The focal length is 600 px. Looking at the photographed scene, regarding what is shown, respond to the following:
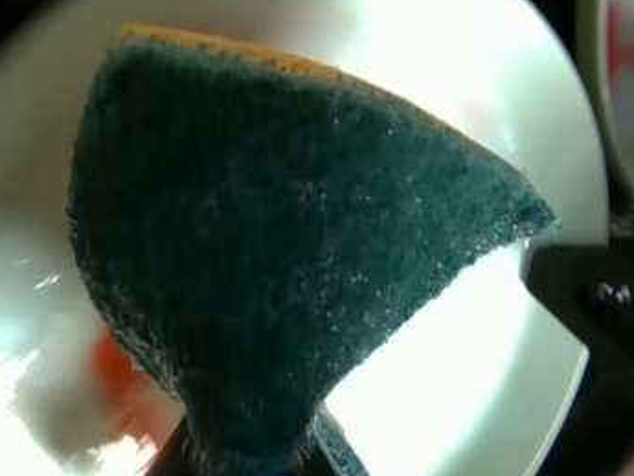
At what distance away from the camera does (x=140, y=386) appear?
0.456 ft

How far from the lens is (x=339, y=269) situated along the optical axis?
7.8cm

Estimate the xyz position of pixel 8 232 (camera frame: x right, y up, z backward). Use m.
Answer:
(-0.062, 0.001, -0.112)

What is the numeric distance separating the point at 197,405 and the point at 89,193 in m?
0.032

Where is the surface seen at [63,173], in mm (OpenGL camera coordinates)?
(-52, 13, -116)

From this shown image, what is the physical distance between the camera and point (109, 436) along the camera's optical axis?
0.138 metres

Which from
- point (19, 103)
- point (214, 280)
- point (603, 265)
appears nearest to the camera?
point (214, 280)

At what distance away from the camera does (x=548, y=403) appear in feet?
0.686

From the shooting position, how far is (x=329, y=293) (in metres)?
0.079

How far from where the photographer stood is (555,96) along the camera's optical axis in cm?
17.3

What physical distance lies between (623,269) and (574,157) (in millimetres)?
35

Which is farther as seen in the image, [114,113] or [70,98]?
[70,98]

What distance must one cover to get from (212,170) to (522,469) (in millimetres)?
177

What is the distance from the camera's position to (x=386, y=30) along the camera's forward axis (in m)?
0.147

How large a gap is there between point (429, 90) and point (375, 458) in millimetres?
109

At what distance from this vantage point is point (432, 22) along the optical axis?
15.0 centimetres

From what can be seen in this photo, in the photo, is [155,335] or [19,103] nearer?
[155,335]

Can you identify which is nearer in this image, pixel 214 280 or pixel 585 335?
pixel 214 280

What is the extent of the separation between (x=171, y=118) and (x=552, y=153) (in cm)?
13.8

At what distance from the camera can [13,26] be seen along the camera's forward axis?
10.2 cm

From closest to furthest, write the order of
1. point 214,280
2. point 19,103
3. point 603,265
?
point 214,280 → point 19,103 → point 603,265

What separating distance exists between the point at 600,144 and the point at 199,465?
0.526 feet

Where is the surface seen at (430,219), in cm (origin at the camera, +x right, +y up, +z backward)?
(1.5, 0.2, -8.3)
